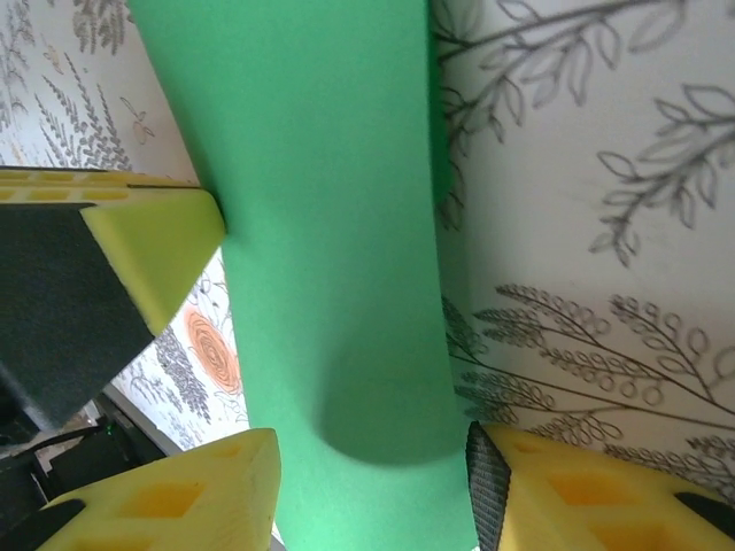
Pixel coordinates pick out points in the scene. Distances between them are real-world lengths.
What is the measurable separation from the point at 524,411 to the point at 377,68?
0.218 ft

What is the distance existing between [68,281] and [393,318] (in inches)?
2.79

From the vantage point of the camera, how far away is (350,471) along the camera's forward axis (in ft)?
0.404

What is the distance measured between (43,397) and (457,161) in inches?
4.14

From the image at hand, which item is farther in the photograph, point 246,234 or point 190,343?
point 190,343

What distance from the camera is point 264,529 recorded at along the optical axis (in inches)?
3.21

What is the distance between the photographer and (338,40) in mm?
77

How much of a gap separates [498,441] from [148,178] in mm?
118

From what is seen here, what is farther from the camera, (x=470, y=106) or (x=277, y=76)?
(x=277, y=76)

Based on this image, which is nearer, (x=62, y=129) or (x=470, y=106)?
(x=470, y=106)

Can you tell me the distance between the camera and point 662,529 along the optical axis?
0.057 m

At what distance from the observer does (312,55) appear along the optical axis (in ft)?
0.268

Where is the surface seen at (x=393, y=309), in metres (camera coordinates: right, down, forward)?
(0.005, 0.007, 0.093)

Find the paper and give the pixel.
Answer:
(333, 230)

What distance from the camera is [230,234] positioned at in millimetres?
129

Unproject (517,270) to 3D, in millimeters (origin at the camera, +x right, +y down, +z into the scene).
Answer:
(24, -1, 73)

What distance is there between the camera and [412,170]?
0.077m

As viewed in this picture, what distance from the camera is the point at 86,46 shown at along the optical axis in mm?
158
